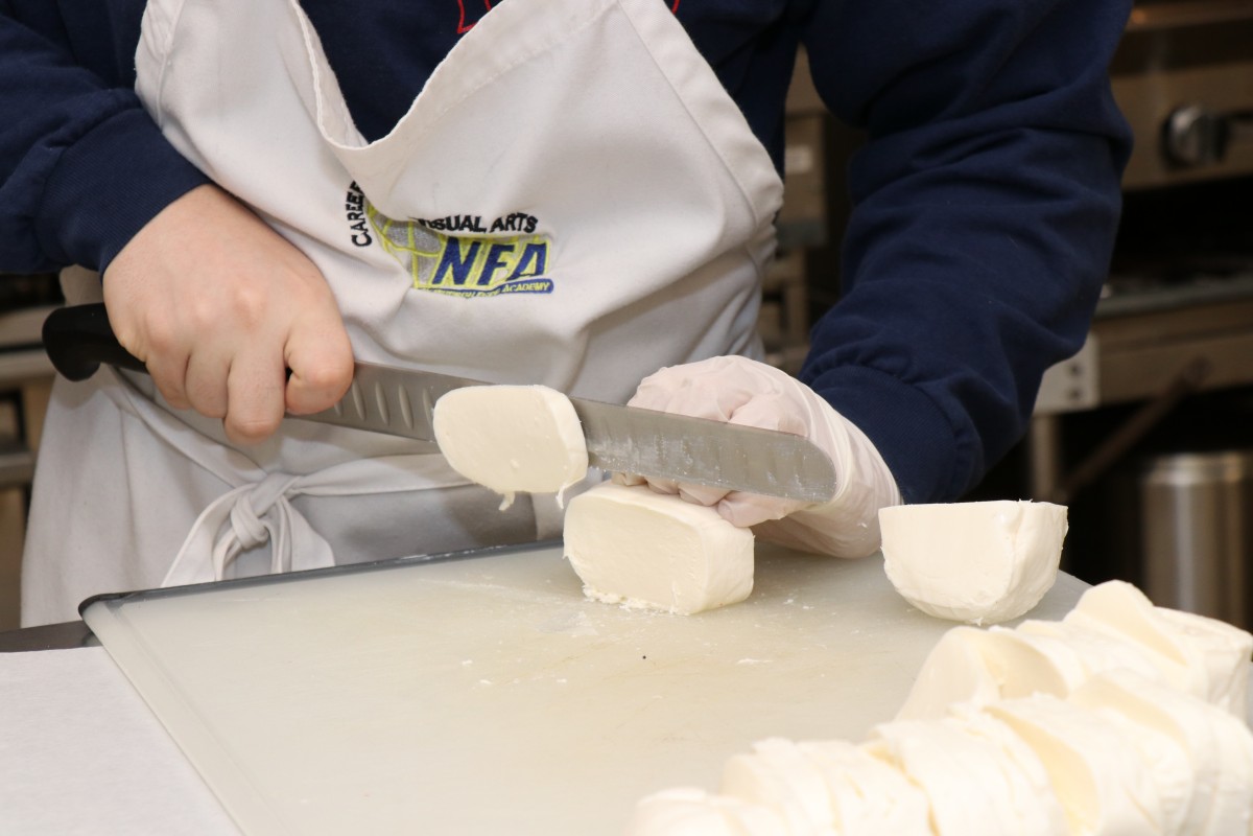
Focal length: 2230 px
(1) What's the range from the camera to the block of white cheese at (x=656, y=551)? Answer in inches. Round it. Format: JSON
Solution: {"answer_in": 40}
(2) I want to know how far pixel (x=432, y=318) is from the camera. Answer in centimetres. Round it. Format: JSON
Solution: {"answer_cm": 110}
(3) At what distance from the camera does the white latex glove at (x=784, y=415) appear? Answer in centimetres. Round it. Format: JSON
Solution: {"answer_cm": 101}
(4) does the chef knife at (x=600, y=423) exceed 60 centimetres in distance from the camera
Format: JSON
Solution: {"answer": true}
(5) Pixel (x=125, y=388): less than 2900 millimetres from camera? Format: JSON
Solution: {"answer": true}
